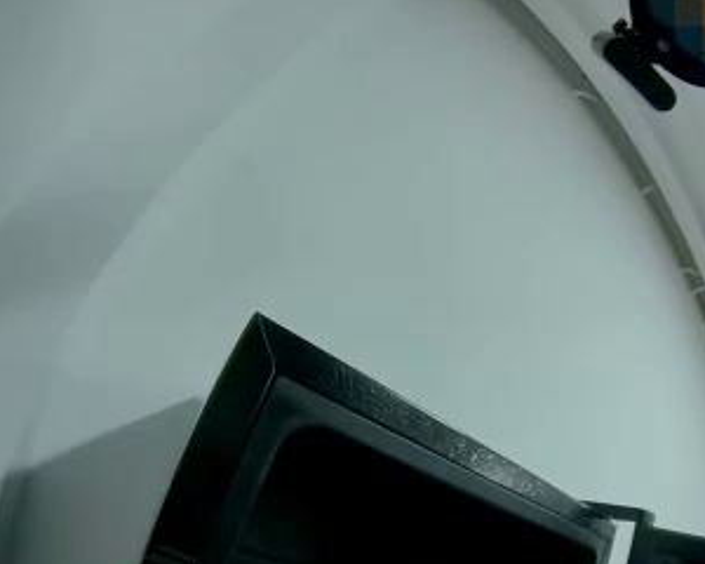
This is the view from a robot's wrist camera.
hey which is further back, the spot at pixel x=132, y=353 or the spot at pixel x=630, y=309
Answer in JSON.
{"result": "spot at pixel x=630, y=309"}
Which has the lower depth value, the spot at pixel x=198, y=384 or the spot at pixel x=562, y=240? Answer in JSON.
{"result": "spot at pixel x=198, y=384"}
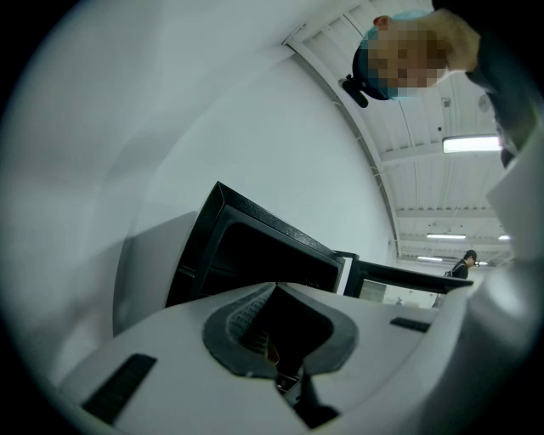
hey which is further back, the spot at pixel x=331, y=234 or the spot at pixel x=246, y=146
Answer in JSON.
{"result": "spot at pixel x=331, y=234"}
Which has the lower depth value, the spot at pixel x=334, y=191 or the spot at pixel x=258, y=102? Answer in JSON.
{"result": "spot at pixel x=258, y=102"}
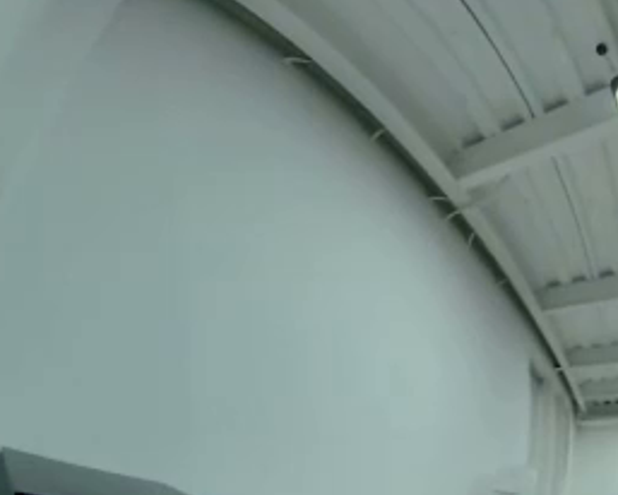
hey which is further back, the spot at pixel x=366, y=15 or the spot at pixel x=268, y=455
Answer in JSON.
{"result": "spot at pixel x=366, y=15"}
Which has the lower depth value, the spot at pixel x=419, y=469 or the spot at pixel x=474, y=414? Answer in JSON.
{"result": "spot at pixel x=419, y=469"}
